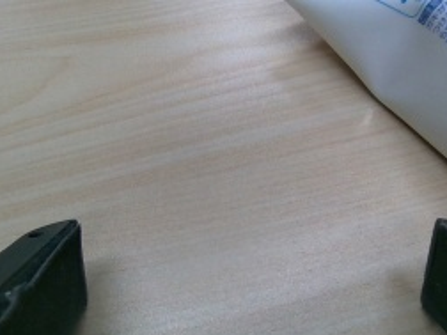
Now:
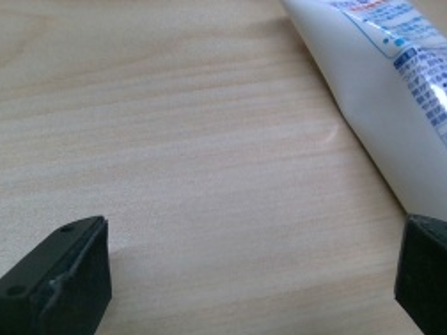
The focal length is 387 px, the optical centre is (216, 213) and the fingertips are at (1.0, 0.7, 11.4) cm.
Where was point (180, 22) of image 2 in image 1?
[193, 42]
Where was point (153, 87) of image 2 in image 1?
[170, 99]
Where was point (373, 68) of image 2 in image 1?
[395, 30]
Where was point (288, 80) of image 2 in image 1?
[310, 75]
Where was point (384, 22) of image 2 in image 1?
out of view
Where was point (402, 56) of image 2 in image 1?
[425, 9]
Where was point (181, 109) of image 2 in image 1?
[200, 114]
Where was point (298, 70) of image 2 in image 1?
[320, 64]
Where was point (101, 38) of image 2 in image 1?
[119, 65]
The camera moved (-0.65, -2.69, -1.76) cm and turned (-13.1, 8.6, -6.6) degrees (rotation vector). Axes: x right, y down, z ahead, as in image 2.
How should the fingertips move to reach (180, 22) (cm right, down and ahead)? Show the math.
Same point in image 1: (193, 42)
Lens distortion: small
Without the rotation = (193, 42) rotated by (13.1, -8.6, 6.6) degrees = (155, -88)
Disparity in y = -88 - 22 = -110 px
Pixels from centre = -88 - 213 = -301 px
Depth = (focal length * move down - pixels from centre * move ahead) / disparity = (387 * (-2.69) - (-301) * (-1.76)) / (-110) = (-1041.03 - 529.76) / (-110) = -1570.79 / (-110) = 14.3 cm
Right of the camera = (x - centre x) * depth / focal length = (180 - 216) * 14.3 / 387 = -1.3 cm
Down from the camera = (y - centre y) * depth / focal length = (22 - 213) * 14.3 / 387 = -7.1 cm
Offset = (right, down, depth) - fingertips = (-1.3, -7.1, 14.3) - (1.0, 0.7, 11.4) = (-2.3, -7.8, 2.9) cm
Between the fingers? no
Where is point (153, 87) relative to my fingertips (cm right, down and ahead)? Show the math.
Same point in image 1: (170, 99)
Lens distortion: small
Without the rotation = (170, 99) rotated by (13.1, -8.6, 6.6) degrees = (122, -20)
Disparity in y = -20 - 87 = -107 px
Pixels from centre = -20 - 213 = -233 px
Depth = (focal length * move down - pixels from centre * move ahead) / disparity = (387 * (-2.69) - (-233) * (-1.76)) / (-107) = (-1041.03 - 410.08) / (-107) = -1451.11 / (-107) = 13.6 cm
Right of the camera = (x - centre x) * depth / focal length = (153 - 216) * 13.6 / 387 = -2.2 cm
Down from the camera = (y - centre y) * depth / focal length = (87 - 213) * 13.6 / 387 = -4.4 cm
Offset = (right, down, depth) - fingertips = (-2.2, -4.4, 13.6) - (1.0, 0.7, 11.4) = (-3.2, -5.1, 2.2) cm
Between the fingers? no
